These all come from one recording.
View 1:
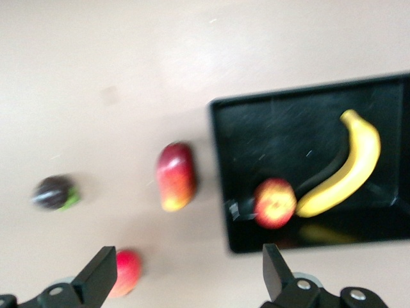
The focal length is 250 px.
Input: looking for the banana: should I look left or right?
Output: right
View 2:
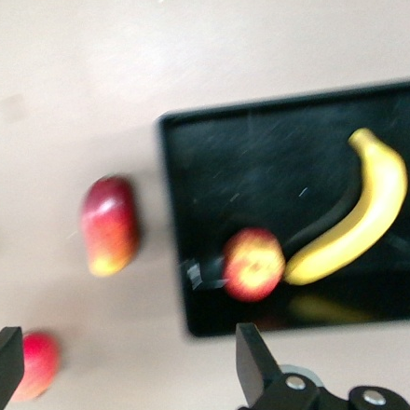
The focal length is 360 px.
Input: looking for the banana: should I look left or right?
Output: right
